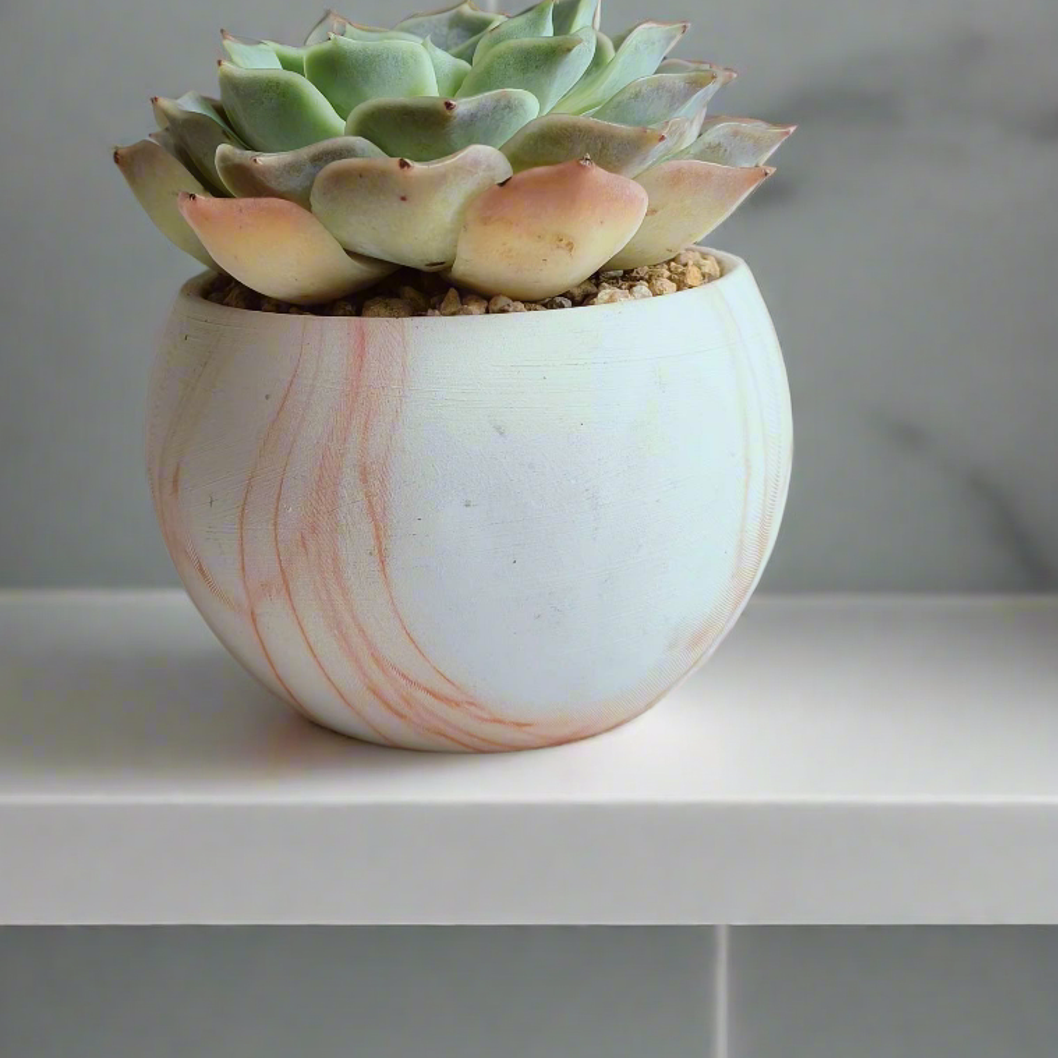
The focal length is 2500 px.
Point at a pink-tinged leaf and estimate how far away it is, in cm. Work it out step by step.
Location: (278, 247)
Edge pixels: (179, 207), (368, 285)
Size in the image = √((368 − 179)² + (285 − 207)²) = 204 px
True size ≈ 3.1 cm
Distance from the camera = focal length × true size ÷ size in the image = 2500 × 3.1 ÷ 204 = 38.0 cm
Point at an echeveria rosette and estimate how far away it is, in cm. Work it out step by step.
Location: (450, 154)
Edge pixels: (124, 173), (786, 134)
Size in the image = √((786 − 124)² + (173 − 134)²) = 663 px
True size ≈ 10.0 cm
Distance from the camera = focal length × true size ÷ size in the image = 2500 × 10.0 ÷ 663 = 37.7 cm
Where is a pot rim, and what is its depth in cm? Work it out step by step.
Location: (653, 303)
Edge pixels: (179, 299), (747, 273)
Size in the image = √((747 − 179)² + (299 − 273)²) = 569 px
True size ≈ 9.3 cm
Distance from the camera = focal length × true size ÷ size in the image = 2500 × 9.3 ÷ 569 = 40.9 cm
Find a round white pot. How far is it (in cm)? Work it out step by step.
Location: (470, 506)
Edge pixels: (158, 516), (786, 485)
Size in the image = √((786 − 158)² + (516 − 485)²) = 629 px
True size ≈ 9.5 cm
Distance from the camera = focal length × true size ÷ size in the image = 2500 × 9.5 ÷ 629 = 37.8 cm
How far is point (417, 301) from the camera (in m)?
0.39
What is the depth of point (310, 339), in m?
0.38
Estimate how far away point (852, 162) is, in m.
0.50
